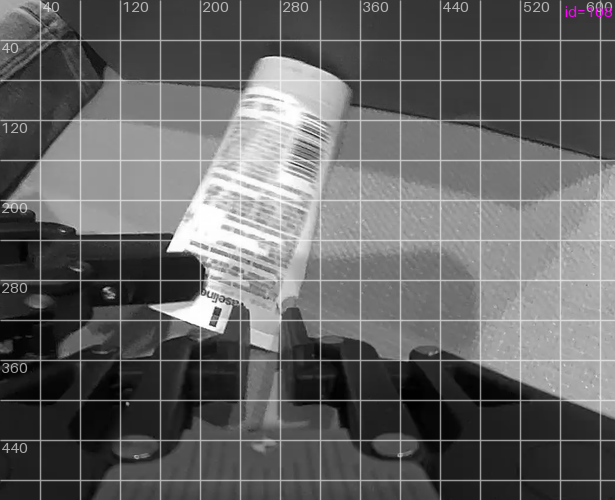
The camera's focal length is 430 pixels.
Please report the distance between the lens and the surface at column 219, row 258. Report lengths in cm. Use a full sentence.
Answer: In camera coordinates, the surface at column 219, row 258 has a depth of 16.0 cm.
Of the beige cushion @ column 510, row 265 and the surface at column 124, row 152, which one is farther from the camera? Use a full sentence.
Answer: Out of the surface at column 124, row 152 and the beige cushion @ column 510, row 265, the one further from the camera is the surface at column 124, row 152.
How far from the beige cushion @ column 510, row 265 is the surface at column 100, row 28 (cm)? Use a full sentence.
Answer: The actual distance between the surface at column 100, row 28 and the beige cushion @ column 510, row 265 is close to 23.3 cm.
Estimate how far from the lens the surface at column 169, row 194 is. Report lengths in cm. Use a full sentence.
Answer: The scene depth at the surface at column 169, row 194 is 20.9 cm.
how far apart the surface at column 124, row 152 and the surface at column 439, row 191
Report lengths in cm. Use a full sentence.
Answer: The 3D distance between the surface at column 124, row 152 and the surface at column 439, row 191 comes to 17.3 cm.
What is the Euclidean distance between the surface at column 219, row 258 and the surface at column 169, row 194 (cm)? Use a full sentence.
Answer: Taking depth into account, the surface at column 219, row 258 and the surface at column 169, row 194 are 6.7 cm apart.
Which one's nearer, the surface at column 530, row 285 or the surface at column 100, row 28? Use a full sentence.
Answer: Looking at the surface at column 530, row 285 and the surface at column 100, row 28, what sits nearer the lens is the surface at column 530, row 285.
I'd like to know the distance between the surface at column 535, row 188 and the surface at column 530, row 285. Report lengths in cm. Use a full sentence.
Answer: A straight line from the surface at column 535, row 188 to the surface at column 530, row 285 would be 3.7 cm long.
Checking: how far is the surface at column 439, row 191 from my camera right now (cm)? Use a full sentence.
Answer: The distance between the lens and the surface at column 439, row 191 is 16.3 cm.
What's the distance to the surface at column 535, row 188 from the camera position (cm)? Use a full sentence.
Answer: The z-distance from the camera to the surface at column 535, row 188 is 14.9 cm.
